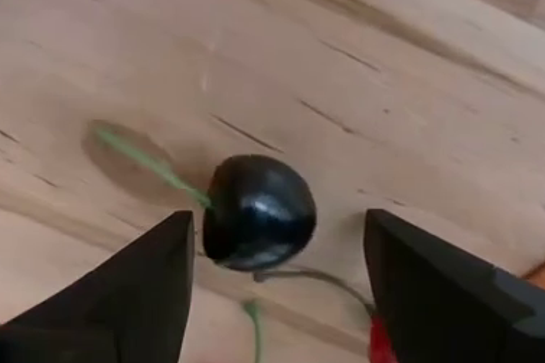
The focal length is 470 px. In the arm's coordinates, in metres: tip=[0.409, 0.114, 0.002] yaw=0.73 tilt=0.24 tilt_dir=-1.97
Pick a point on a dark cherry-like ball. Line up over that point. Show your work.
Dark cherry-like ball: pixel (258, 212)
Where the gripper would land: (286, 228)
Gap right in the image ≈ -0.006 m
Gap up in the image ≈ 0.010 m
Image right, in the arm's axes = (cos(yaw), sin(yaw)) = (cos(0.73), sin(0.73)) = (0.745, 0.667)
Image up, in the arm's axes = (-sin(yaw), cos(yaw)) = (-0.667, 0.745)
Move = gap right × image right + gap up × image up = -0.006 × (0.745, 0.667) + 0.010 × (-0.667, 0.745) = (-0.011, 0.003) m
New position = tip + move = (0.409, 0.114) + (-0.011, 0.003) = (0.398, 0.117) m
Distance to move = √((-0.011)² + 0.003²) = 0.011 m
Lined up before the move (within 0.02 m)? 0.011 < 0.02, so yes
